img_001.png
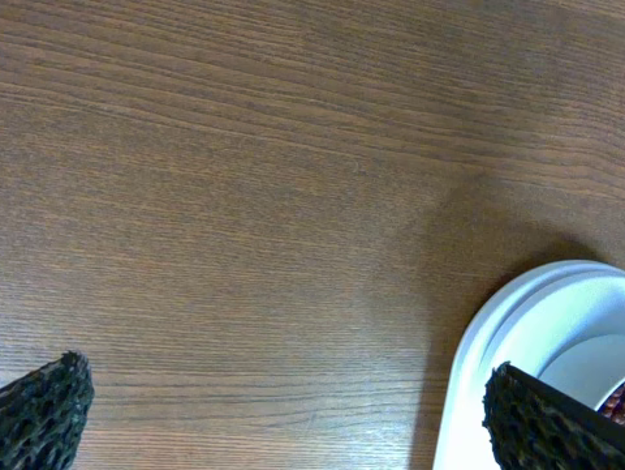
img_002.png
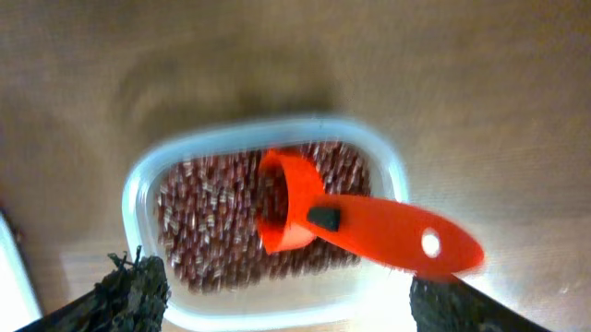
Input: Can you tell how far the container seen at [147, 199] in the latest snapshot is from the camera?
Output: Maybe 6.8 inches.
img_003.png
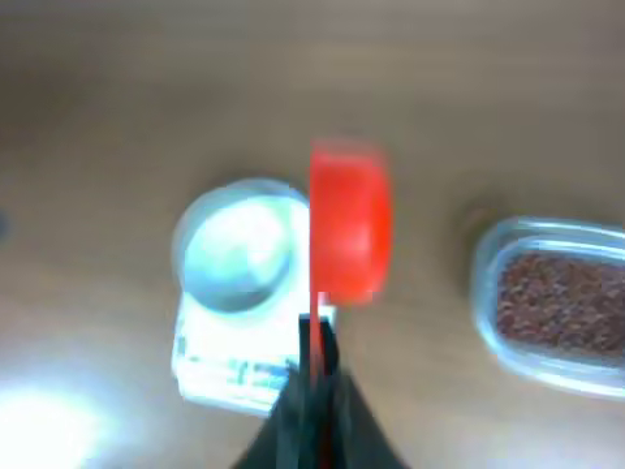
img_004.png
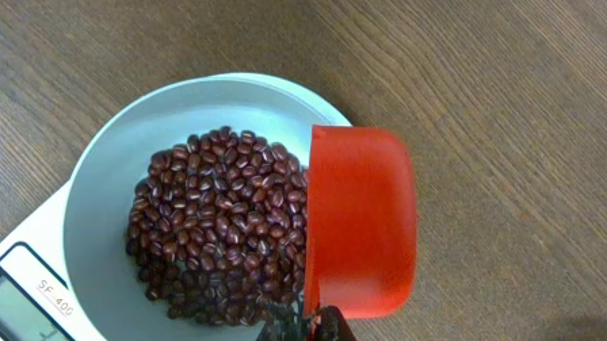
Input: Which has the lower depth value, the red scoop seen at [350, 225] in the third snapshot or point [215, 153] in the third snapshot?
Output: It's the red scoop seen at [350, 225] in the third snapshot.
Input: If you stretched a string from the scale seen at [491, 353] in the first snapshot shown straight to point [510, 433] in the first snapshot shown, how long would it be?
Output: Around 6.6 inches, point to point.
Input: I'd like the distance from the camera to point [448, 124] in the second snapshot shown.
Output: Approximately 9.1 inches.
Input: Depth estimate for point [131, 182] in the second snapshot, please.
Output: 6.5 inches, roughly.
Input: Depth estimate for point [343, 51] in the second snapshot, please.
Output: 8.8 inches from the camera.
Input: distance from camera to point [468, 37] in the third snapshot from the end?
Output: About 8.6 inches.
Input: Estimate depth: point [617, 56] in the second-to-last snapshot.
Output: About 16.8 inches from the camera.
